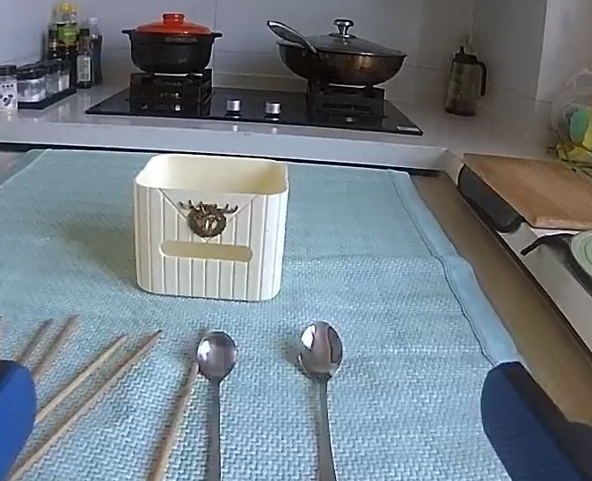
Operator: From this vantage point, how far off is the spot at pixel column 554, row 426? A rough figure will do.
Robot: Roughly 87 millimeters.
Operator: From the camera, how far is the spot at pixel column 478, row 456? A rough figure will do.
Robot: Roughly 391 millimeters.
Operator: How much distance separates the camera from the spot at pixel column 28, row 236? A rough figure will do.
Robot: Roughly 675 millimeters.
